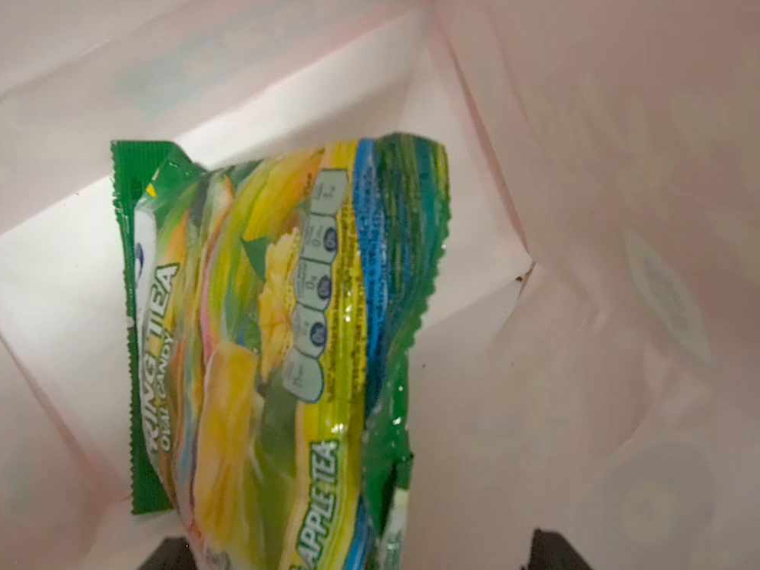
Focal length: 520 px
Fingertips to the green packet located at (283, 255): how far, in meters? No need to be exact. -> ~0.06 meters
